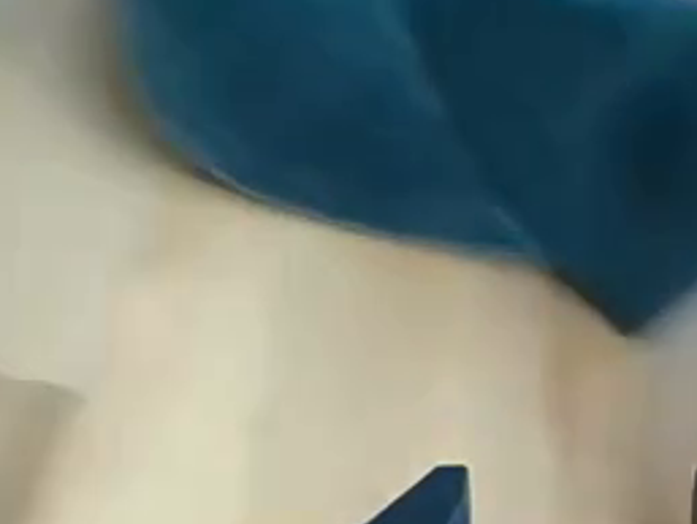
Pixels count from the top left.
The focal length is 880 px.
The camera is separated from pixel <497, 145> by 25.4 cm.
Seen from the camera, pixel <139, 270> lies at a depth of 23.6 cm.
Pixel <627, 234> has a depth from the camera of 25.8 cm.
